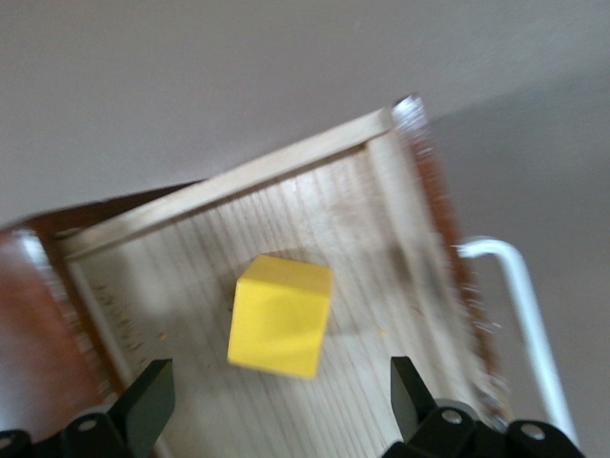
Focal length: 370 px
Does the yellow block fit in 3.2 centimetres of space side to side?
no
